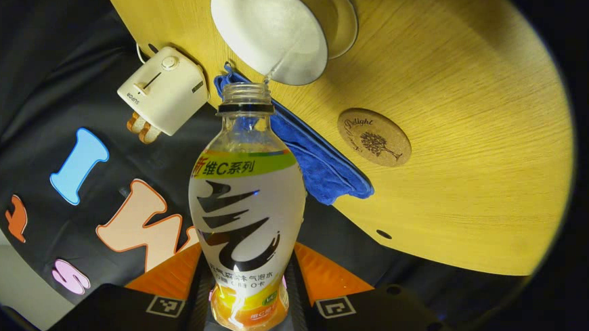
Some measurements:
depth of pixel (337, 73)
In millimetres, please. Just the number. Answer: 174
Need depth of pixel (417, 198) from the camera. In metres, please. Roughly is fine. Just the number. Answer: 0.28
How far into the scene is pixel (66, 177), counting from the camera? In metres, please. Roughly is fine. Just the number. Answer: 0.45
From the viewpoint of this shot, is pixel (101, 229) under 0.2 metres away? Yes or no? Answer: No.
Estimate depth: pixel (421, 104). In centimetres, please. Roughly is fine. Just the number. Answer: 15
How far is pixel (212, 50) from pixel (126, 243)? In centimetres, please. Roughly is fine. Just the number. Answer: 71
